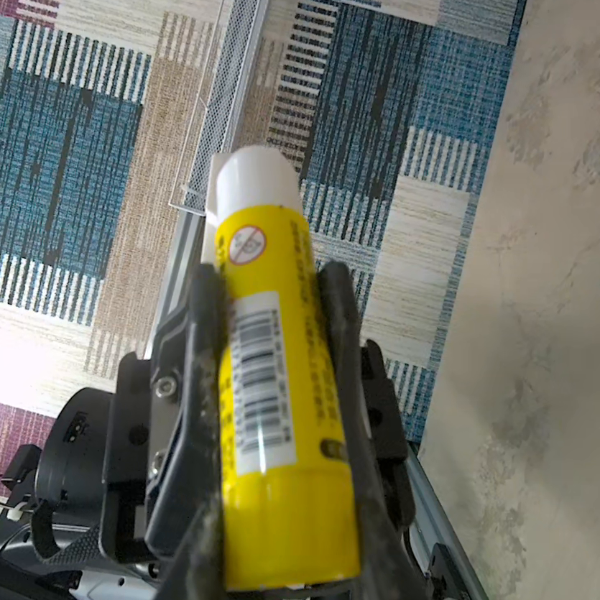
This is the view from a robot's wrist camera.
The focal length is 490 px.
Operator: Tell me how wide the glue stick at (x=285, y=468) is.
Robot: about 23 mm
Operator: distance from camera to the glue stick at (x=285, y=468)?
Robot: about 85 mm
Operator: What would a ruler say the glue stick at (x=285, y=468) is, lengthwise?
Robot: about 89 mm
